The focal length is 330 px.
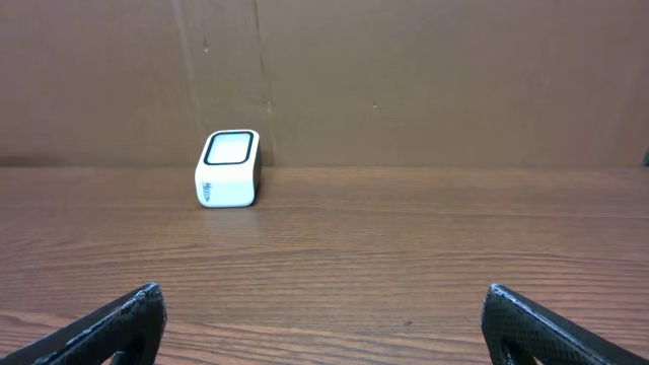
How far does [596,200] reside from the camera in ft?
1.572

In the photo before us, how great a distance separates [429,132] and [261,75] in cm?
31.7

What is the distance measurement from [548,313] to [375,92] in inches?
21.01

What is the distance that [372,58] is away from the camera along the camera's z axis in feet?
1.802

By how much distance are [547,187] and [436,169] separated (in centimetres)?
17.2

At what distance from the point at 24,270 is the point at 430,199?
1.798 feet

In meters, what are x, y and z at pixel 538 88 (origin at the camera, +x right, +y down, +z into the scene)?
(0.358, -0.152, 0.537)

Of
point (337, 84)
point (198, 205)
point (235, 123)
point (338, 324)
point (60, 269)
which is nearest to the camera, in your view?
point (338, 324)

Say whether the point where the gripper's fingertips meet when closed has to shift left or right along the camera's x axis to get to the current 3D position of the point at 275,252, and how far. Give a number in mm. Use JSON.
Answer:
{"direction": "left", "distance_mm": 57}

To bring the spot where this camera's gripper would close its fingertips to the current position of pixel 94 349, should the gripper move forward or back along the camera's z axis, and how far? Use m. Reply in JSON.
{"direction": "back", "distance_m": 0.028}

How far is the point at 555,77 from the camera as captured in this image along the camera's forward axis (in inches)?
20.77

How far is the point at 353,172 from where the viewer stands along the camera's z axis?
0.609m

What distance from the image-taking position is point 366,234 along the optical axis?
43.2 cm

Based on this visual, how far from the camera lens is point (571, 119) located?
1.809 feet

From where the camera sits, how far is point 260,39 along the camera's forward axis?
21.93 inches

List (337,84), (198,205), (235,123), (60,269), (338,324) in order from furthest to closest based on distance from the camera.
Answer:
(235,123) > (337,84) > (198,205) > (60,269) > (338,324)

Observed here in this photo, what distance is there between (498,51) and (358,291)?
0.442m

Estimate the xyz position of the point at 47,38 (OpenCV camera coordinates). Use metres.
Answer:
(-0.506, -0.264, 0.601)

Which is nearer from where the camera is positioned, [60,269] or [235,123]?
[60,269]

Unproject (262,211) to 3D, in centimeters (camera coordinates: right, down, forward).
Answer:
(-9.0, 4.6, 50.0)

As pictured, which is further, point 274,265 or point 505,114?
point 505,114

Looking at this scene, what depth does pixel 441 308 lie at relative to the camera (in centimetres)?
31.7

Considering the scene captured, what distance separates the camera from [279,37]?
552 millimetres

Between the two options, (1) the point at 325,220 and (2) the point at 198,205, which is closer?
(1) the point at 325,220

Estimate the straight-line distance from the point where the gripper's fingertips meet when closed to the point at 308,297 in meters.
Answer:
0.259

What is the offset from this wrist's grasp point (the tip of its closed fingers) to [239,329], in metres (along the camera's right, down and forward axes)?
(-0.076, 0.104, 0.212)

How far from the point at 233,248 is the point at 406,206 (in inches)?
9.98
